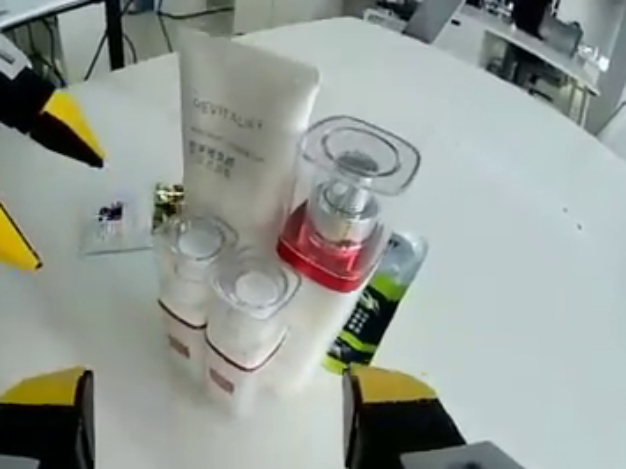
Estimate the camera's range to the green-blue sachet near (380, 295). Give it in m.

0.287 m

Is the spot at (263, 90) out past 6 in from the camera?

no

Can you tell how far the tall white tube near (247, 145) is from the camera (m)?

0.130 m

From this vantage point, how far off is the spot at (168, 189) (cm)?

32.3 cm

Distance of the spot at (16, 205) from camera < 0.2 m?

no

